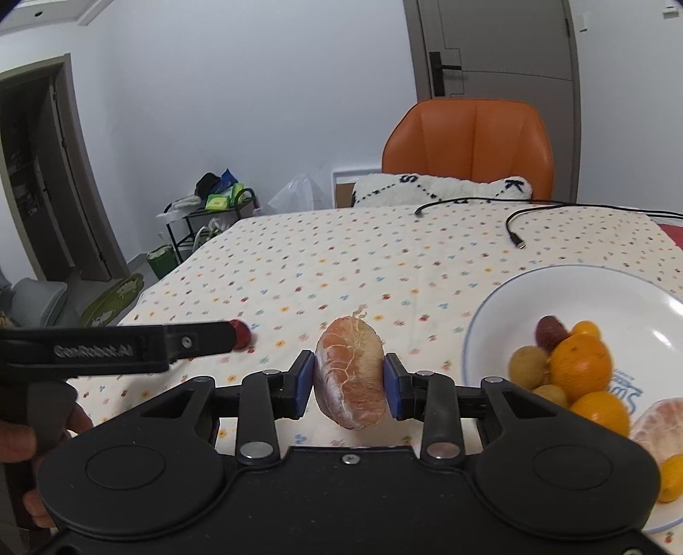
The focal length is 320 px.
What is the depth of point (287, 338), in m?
0.259
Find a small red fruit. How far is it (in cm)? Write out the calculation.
Location: (245, 332)
Endpoints: (238, 319), (244, 348)
Span in the image = √((244 - 238)² + (348 - 319)²) = 30 px
Real span ≈ 2.4 cm
Distance from the camera = focal length × real span / span in the image = 320 × 2.4 / 30 = 25.6 cm
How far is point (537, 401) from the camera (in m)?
0.072
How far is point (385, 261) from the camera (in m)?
0.344
